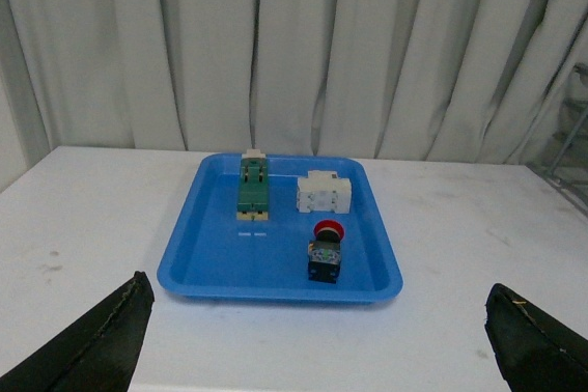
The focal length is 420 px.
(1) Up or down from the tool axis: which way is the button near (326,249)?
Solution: Down
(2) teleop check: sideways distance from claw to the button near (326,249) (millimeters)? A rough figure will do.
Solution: 50mm right
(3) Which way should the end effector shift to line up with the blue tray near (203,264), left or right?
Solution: Left
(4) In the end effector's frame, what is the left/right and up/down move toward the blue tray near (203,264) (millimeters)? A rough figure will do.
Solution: 95mm left, 256mm down
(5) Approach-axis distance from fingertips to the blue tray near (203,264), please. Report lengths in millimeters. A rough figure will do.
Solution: About 312mm
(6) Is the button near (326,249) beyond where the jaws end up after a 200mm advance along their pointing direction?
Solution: Yep
